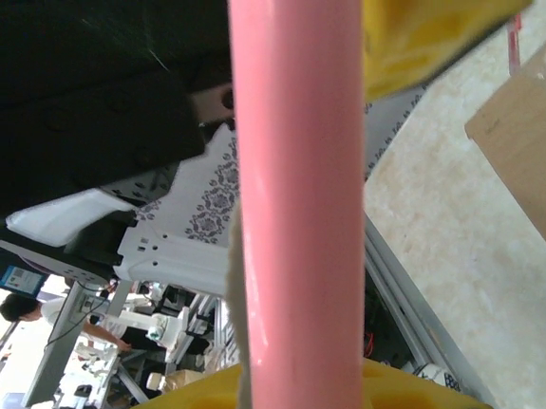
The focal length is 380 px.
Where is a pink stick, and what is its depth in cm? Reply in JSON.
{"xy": [296, 47], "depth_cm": 4.1}
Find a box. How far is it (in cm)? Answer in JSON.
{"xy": [541, 128], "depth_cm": 21.0}
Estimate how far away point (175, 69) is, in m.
0.098
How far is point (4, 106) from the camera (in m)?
0.090
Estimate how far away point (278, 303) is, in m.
0.046
